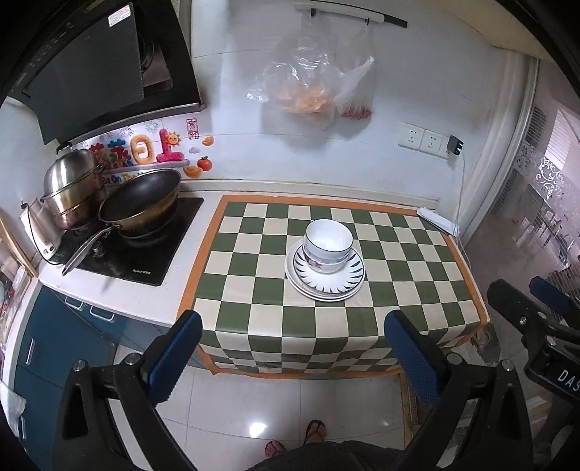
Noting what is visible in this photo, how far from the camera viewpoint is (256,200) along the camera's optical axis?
0.788 m

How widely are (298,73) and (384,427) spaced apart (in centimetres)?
152.6

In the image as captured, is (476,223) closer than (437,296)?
No

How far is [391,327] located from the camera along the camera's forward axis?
0.101 metres

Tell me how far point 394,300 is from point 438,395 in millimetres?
529

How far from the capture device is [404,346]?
85mm

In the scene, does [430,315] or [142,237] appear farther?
[142,237]

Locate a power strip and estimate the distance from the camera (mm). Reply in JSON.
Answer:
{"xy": [436, 219], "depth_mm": 754}

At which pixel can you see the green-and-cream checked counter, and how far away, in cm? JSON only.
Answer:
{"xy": [276, 319], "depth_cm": 48.2}

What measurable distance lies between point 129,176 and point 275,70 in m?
0.787

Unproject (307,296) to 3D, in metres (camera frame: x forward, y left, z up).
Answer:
(0.495, -0.033, -0.114)

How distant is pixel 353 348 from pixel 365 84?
70.9cm

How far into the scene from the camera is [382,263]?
2.016ft

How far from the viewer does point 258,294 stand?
52.5 cm

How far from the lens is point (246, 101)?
58.8 cm

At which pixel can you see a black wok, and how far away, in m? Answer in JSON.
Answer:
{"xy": [140, 201], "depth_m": 0.640}

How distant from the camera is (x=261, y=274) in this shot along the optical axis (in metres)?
0.567

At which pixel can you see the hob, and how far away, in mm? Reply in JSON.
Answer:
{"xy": [131, 250], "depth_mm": 581}

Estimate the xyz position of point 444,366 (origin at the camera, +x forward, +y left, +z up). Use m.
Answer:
(0.061, -0.057, -0.046)

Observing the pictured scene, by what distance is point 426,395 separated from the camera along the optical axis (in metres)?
0.060

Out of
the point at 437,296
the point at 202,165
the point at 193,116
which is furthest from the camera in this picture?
the point at 202,165
